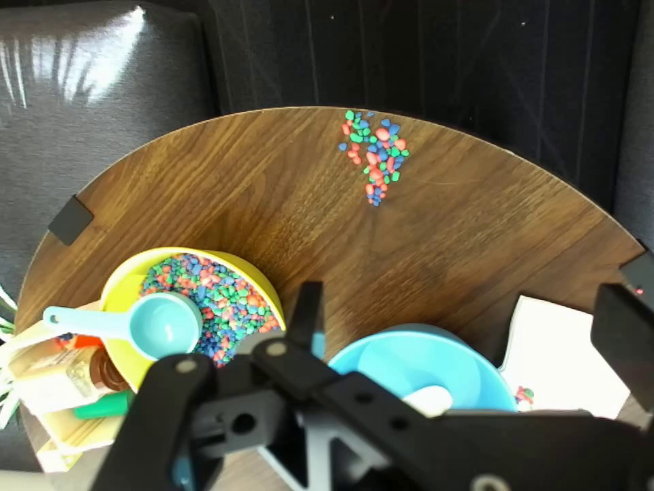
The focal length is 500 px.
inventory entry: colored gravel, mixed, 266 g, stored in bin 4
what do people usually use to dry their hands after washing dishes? a kitchen towel
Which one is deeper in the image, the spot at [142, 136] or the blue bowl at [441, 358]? spot at [142, 136]
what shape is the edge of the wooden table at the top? it's curved, like part of a circle.
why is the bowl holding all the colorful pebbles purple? it's actually yellow, not purple.
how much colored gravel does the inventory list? it lists 266 g of mixed colored gravel.
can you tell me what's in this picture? a wooden table seen from above with a yellow bowl of colorful pebbles, a light blue scoop, a blue bowl, a small pile of loose pebbles near the edge, and a dark gripper in front.
